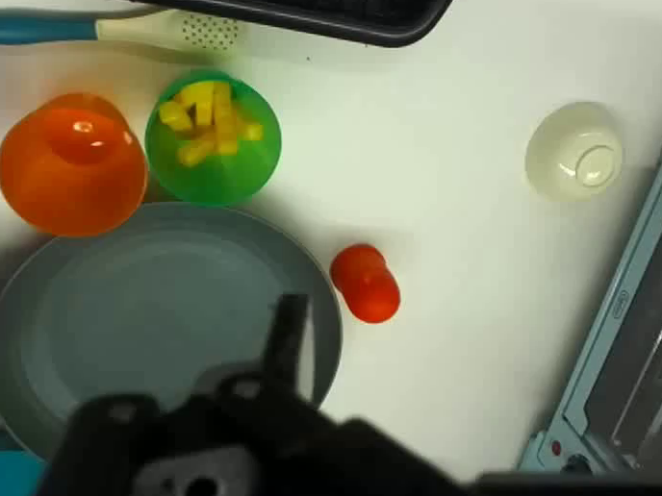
If a reach ended at the green cup at (220, 183) instead of the orange cup at (71, 161), which way must the arm go to fix it, left or right?
left
Were the orange cup at (71, 161) exchanged with an item placed at the very middle of the picture, in which direction, left or right, would the orange cup at (71, 161) be carried?
right
